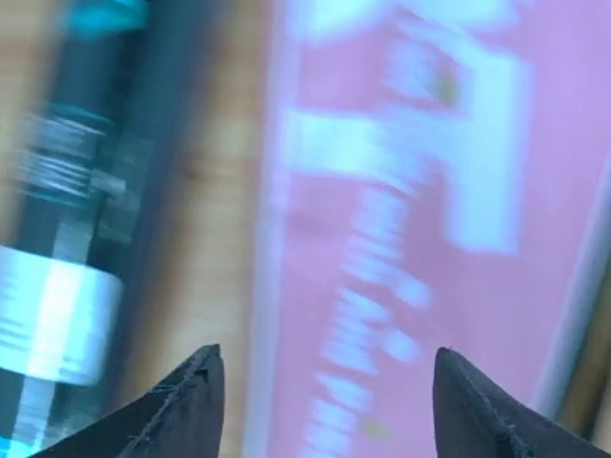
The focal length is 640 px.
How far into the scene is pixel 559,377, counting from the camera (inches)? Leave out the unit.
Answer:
11.0
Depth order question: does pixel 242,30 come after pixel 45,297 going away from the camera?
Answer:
Yes
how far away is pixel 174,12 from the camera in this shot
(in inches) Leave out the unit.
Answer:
10.4
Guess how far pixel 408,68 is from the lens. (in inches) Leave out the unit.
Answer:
11.0
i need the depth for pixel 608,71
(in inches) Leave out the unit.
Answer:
11.3
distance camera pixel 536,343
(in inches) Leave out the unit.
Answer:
10.7
